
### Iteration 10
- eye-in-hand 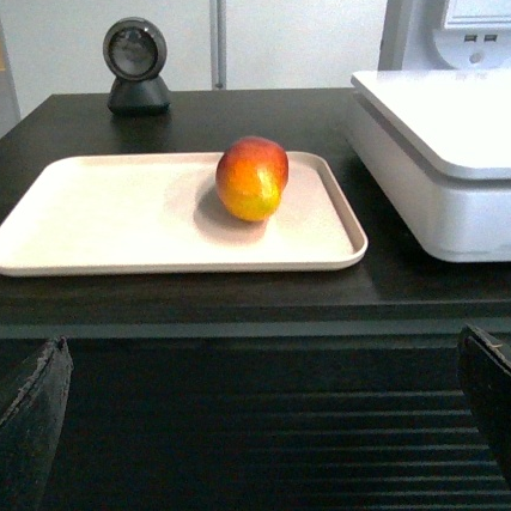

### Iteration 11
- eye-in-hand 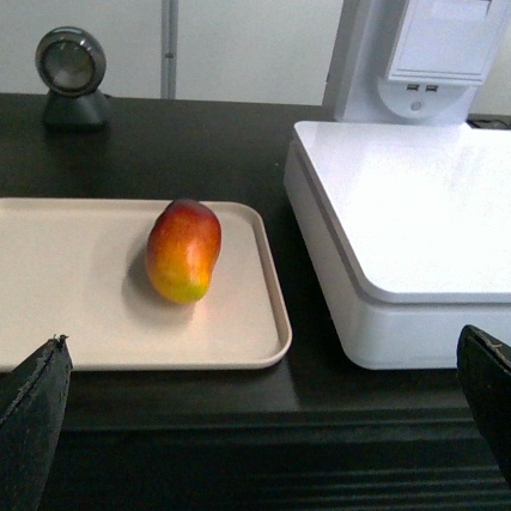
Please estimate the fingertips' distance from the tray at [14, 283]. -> 37.2 cm
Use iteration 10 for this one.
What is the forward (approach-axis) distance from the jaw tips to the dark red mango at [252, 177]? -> 28.9 cm
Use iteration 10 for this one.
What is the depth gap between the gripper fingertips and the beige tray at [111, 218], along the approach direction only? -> 31.3 cm
